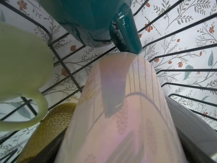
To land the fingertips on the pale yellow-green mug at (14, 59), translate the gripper 97 mm left, 58 mm up and 26 mm forward.
